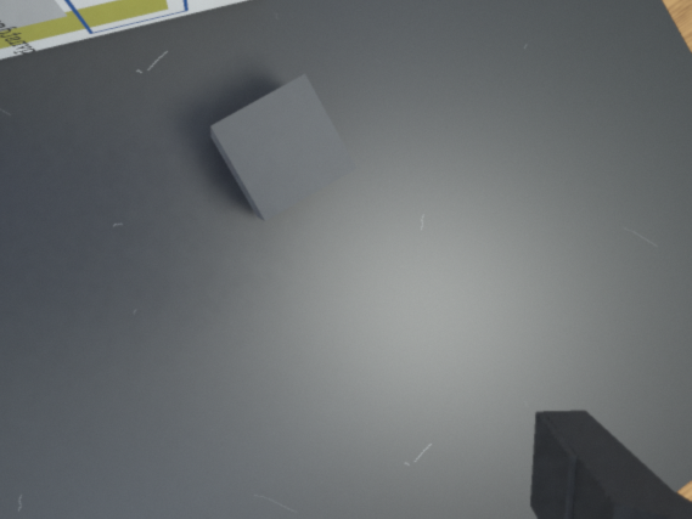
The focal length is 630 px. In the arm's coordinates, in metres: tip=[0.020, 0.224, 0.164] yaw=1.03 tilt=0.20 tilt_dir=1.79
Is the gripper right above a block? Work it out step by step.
Block: pixel (282, 148)
Spot straight below the gripper: (235, 315)
Offset right in the picture ≈ 0.016 m
Offset up in the picture ≈ 0.064 m
Picture right, in the arm's axes = (cos(yaw), sin(yaw)) = (cos(1.03), sin(1.03)) = (0.515, 0.857)
Picture up, in the arm's axes = (-sin(yaw), cos(yaw)) = (-0.857, 0.515)
Move = offset right × picture right + offset up × picture up = 0.016 × (0.515, 0.857) + 0.064 × (-0.857, 0.515) = (-0.047, 0.047) m
Target = tip + move = (0.020, 0.224) + (-0.047, 0.047) = (-0.027, 0.271) m
Distance to move = √((-0.047)² + 0.047²) = 0.066 m
Lined up (within 0.02 m)? 0.066 ≥ 0.02, so no
